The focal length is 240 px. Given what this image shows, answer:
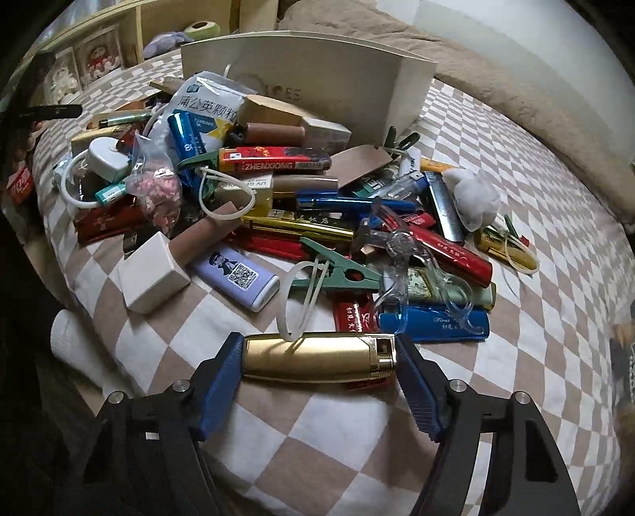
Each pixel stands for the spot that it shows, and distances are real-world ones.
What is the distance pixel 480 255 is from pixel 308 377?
17.3cm

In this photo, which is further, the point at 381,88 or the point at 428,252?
the point at 381,88

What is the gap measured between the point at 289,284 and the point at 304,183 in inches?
2.90

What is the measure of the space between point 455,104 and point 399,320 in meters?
0.68

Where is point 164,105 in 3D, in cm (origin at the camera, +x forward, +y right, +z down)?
(14.9, -14.1, -15.2)

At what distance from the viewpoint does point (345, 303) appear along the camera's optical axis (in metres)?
0.13

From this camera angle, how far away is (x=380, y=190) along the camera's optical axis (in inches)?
6.99

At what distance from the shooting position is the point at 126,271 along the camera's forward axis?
108 mm

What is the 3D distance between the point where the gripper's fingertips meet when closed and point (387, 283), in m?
0.05

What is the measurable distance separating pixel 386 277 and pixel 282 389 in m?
0.08

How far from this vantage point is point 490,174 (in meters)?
0.27

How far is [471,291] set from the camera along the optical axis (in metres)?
0.13

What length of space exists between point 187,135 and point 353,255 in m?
0.15

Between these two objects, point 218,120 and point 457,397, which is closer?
point 457,397

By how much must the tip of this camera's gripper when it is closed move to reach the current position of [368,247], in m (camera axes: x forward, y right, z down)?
(0.021, 0.029, -0.052)

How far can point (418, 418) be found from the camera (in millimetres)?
76

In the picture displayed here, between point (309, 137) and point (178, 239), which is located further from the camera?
point (309, 137)

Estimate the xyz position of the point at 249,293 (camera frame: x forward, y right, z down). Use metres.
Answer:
(0.119, -0.035, 0.011)

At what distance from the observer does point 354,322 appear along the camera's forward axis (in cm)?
12.5

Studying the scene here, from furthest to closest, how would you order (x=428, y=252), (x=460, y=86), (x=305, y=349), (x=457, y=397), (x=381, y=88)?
1. (x=460, y=86)
2. (x=381, y=88)
3. (x=428, y=252)
4. (x=305, y=349)
5. (x=457, y=397)

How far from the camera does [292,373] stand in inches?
3.92

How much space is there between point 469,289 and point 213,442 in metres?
0.17

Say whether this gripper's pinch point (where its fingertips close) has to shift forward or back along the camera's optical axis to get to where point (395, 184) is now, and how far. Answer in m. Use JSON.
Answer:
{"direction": "forward", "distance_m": 0.053}

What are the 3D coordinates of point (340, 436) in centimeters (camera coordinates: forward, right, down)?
(9.5, 1.0, 7.6)

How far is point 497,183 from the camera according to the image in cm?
25.8

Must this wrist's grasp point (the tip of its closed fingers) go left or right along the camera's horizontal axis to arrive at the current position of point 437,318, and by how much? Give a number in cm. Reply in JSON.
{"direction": "right", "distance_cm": 6.7}

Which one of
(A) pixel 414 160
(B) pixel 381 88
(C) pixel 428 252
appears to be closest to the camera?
(C) pixel 428 252
